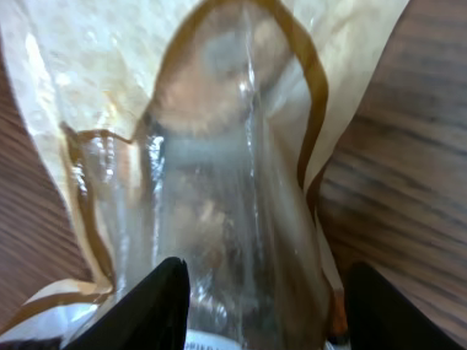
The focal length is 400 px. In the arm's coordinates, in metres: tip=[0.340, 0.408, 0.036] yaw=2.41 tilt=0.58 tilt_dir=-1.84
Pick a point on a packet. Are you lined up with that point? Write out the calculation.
Packet: at (196, 28)
Going straight down, the gripper lands at: (303, 247)
Offset right in the image ≈ -0.025 m
Offset up in the image ≈ 0.066 m
Image right, in the arm's axes = (cos(yaw), sin(yaw)) = (cos(2.41), sin(2.41)) = (-0.744, 0.668)
Image up, in the arm's axes = (-sin(yaw), cos(yaw)) = (-0.668, -0.744)
Move = offset right × image right + offset up × image up = -0.025 × (-0.744, 0.668) + 0.066 × (-0.668, -0.744) = (-0.025, -0.066) m
Target = tip + move = (0.340, 0.408) + (-0.025, -0.066) = (0.315, 0.342) m
Distance to move = √((-0.025)² + (-0.066)²) = 0.071 m
Lined up (within 0.02 m)? 0.071 ≥ 0.02, so no
